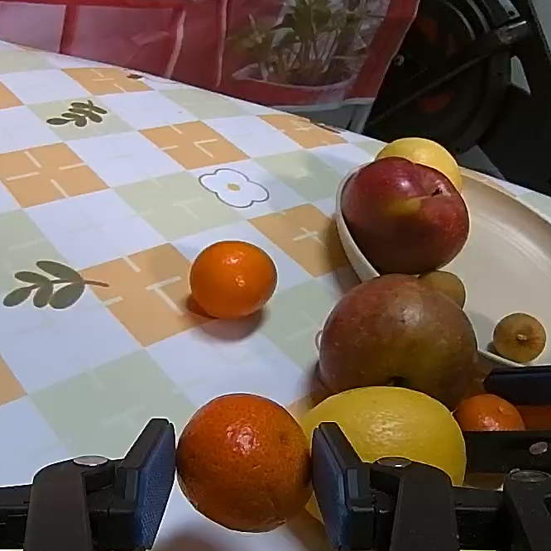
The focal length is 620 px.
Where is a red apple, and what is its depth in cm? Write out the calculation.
Location: (406, 217)
Edges: (376, 160), (436, 269)
Span in the image = √((436 − 376)² + (269 − 160)²) = 124 px
Actual span ≈ 6.6 cm
Depth = focal length × actual span ÷ span in the image = 620 × 6.6 ÷ 124 = 33.0 cm
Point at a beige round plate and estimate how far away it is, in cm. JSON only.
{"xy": [516, 265], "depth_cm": 39.7}
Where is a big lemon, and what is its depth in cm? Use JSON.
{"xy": [387, 422], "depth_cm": 20.0}
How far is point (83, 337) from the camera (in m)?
0.26
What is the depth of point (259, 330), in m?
0.29
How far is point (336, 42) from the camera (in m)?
1.18
